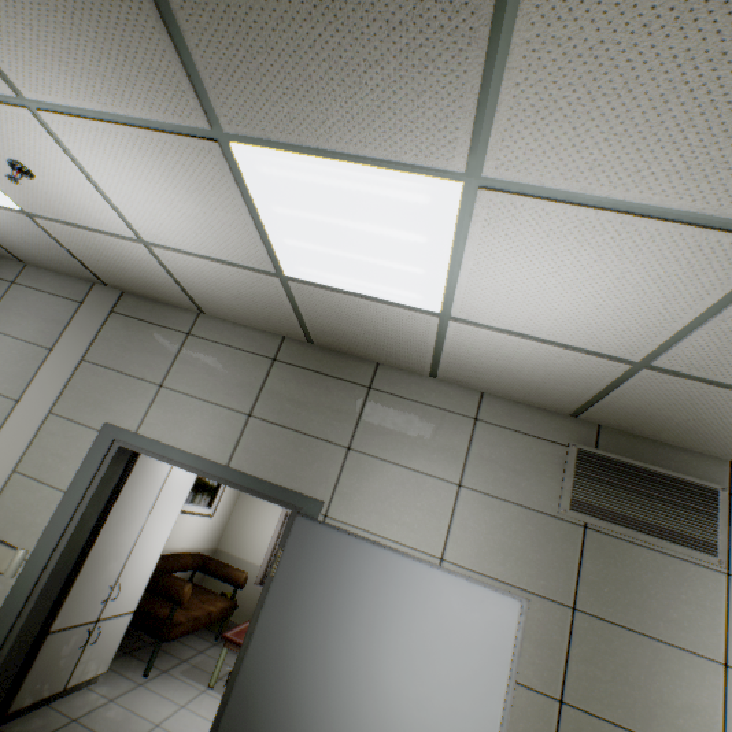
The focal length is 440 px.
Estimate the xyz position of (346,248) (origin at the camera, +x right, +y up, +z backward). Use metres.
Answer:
(-0.10, 0.58, -2.14)

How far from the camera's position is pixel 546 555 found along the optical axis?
2894 mm

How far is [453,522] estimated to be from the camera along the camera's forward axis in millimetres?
2998

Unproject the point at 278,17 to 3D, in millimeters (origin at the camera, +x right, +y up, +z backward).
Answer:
(-247, 986, -1191)

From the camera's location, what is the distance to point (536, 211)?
156 centimetres

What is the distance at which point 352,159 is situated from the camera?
1.61m

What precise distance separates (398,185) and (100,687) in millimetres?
5189

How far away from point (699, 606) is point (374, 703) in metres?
2.00

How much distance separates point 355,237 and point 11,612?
3.39 m

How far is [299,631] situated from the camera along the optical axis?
2657mm

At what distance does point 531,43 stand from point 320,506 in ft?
9.06

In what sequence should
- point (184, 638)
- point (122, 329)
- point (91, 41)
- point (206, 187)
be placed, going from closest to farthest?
point (91, 41), point (206, 187), point (122, 329), point (184, 638)

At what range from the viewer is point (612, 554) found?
113 inches

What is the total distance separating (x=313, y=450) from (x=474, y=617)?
146cm

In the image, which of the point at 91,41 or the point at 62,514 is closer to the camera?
the point at 91,41

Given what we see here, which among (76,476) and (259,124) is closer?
(259,124)

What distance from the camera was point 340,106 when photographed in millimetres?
1400

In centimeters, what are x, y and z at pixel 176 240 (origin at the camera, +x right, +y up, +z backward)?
(-117, 78, -263)

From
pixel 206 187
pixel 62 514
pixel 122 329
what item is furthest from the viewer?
pixel 122 329

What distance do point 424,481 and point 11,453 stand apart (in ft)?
10.5

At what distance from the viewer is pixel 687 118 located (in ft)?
3.71

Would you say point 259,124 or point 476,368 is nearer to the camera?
point 259,124

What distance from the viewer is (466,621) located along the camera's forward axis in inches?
94.9
